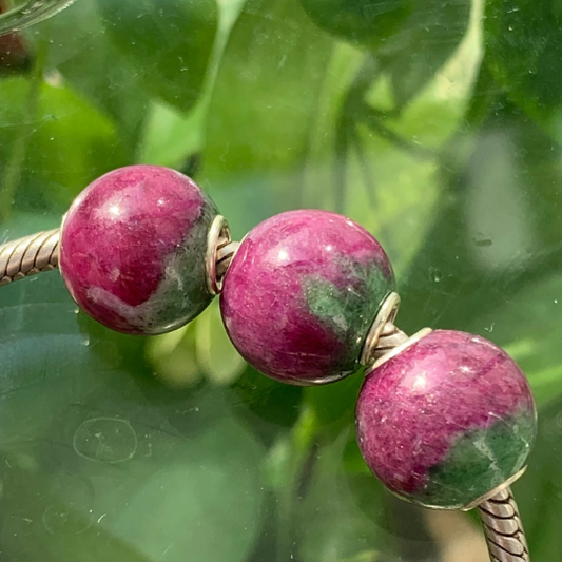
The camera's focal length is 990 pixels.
**Question:** Which is closer: the spot at x=193, y=162, the round gemstone bead at x=445, y=419?
**Answer:** the round gemstone bead at x=445, y=419

**Question:** Can you tell how far the spot at x=412, y=459 is from the camera in inches?
**Answer:** 2.8 inches

**Question:** Quick check: how far is the spot at x=193, y=162 from the round gemstone bead at x=445, y=419 in inches?
**Answer:** 1.5 inches

**Question:** The spot at x=175, y=440 — depth in inches?
**Answer:** 3.6 inches

**Question:** Between the spot at x=412, y=459 and the spot at x=175, y=440, what's the distance in inches?
**Answer:** 1.0 inches

